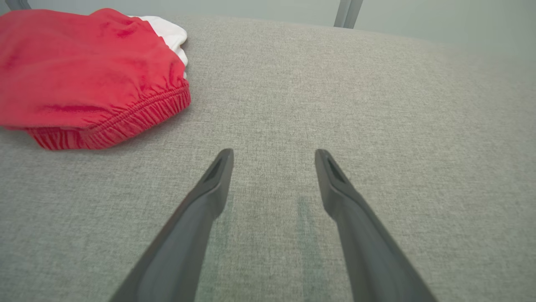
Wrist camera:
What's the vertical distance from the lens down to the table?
125 mm

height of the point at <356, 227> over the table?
58 mm

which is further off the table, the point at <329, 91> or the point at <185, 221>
The point at <185, 221>

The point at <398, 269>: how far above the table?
65 mm

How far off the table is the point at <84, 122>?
31 mm

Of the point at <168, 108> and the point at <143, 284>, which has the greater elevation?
The point at <143, 284>

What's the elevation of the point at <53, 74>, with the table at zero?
38 mm

